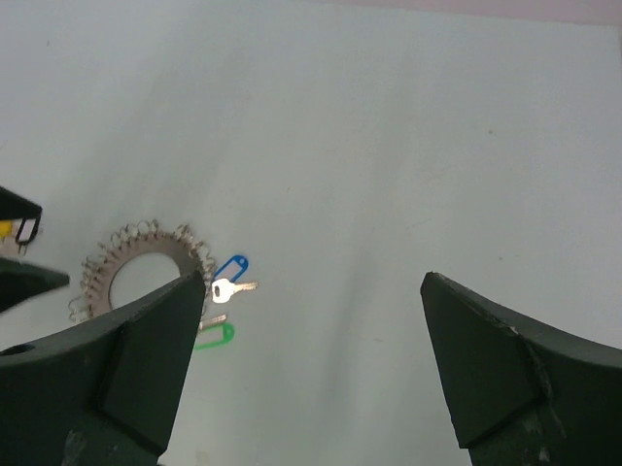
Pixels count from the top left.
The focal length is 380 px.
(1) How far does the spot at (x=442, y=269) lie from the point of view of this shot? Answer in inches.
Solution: around 16.7 inches
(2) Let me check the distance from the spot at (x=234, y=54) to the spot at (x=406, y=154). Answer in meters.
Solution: around 0.323 meters
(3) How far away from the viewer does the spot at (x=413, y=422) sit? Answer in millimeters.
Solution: around 360 millimeters
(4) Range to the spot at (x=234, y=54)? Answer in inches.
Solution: around 23.5 inches
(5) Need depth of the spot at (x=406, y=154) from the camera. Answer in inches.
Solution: around 19.4 inches
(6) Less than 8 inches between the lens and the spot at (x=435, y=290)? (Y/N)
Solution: Y
